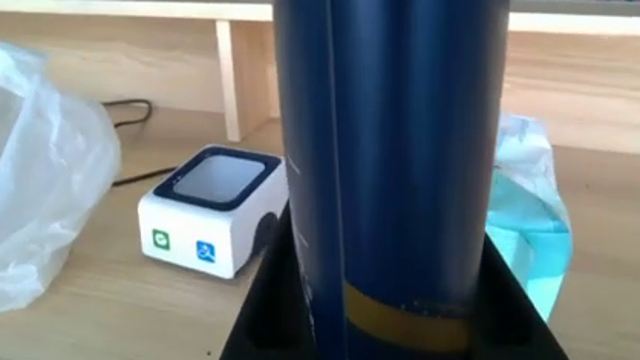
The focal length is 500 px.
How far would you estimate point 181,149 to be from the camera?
2.154 ft

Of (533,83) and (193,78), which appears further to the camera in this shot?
(193,78)

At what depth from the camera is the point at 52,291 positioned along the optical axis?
1.286 feet

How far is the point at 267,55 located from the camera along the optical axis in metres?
0.696

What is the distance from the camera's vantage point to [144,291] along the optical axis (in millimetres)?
391

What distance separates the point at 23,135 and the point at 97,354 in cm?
17.8

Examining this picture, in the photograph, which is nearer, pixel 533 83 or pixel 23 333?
pixel 23 333

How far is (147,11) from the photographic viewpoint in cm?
60.7

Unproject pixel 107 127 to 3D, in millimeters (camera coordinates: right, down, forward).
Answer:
(-194, -47, 471)

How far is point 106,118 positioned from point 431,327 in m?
0.474

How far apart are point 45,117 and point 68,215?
3.14 inches

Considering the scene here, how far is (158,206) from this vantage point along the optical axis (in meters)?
0.407

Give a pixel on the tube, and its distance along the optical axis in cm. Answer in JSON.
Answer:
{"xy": [394, 138], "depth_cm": 5.9}

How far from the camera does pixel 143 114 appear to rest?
30.31 inches

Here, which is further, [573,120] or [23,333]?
[573,120]

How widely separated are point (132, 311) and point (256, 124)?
384 millimetres

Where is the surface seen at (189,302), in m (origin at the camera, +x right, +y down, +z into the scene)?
(-0.099, 0.093, 0.378)

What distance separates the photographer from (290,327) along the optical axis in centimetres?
8.1
